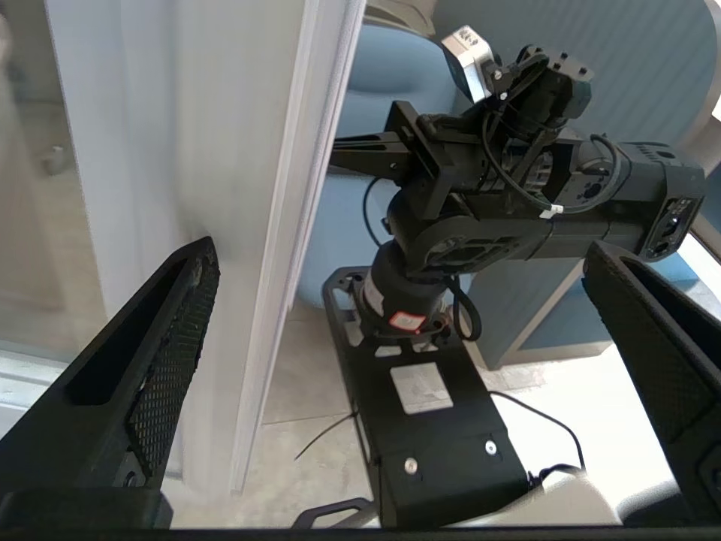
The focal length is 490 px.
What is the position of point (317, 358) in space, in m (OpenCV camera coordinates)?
(-0.132, 0.269, 1.500)

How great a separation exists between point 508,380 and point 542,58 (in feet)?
4.832

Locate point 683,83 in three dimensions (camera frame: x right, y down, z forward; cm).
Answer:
(60.0, -34.6, 89.8)

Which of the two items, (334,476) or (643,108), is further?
(334,476)

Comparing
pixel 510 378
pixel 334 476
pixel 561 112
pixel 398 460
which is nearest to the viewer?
pixel 561 112

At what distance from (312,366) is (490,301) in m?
0.620

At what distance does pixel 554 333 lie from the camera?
158.6 centimetres

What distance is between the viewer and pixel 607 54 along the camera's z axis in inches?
41.63

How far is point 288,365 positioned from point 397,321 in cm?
96.5

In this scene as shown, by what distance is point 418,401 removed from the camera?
20.23 inches

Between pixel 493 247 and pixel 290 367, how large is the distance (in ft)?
3.499

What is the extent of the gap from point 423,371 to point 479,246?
0.160 metres

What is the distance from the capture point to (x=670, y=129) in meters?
0.942

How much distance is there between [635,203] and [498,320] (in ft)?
3.634

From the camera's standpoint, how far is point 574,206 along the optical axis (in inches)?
18.51

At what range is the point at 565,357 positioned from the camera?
178.0cm

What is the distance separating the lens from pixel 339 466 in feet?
4.240

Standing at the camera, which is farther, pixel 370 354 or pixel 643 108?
pixel 643 108

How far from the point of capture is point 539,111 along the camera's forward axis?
39.2cm

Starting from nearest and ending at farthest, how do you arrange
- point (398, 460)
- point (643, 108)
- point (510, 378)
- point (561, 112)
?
1. point (561, 112)
2. point (398, 460)
3. point (643, 108)
4. point (510, 378)

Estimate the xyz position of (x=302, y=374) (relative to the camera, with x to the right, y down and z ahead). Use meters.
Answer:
(-0.172, 0.307, 1.441)

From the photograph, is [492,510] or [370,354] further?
[370,354]

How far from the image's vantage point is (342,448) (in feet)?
4.357
